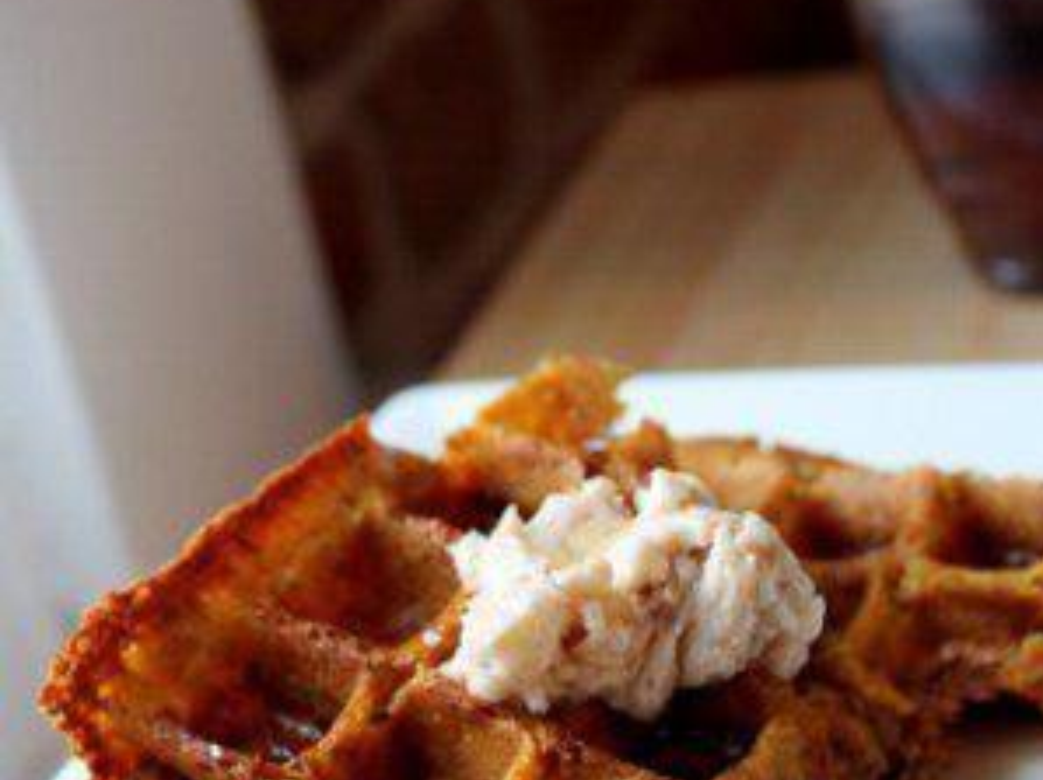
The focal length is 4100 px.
Q1. What would a ruler say the whipped butter is, lengthwise?
A1. Roughly 45 millimeters

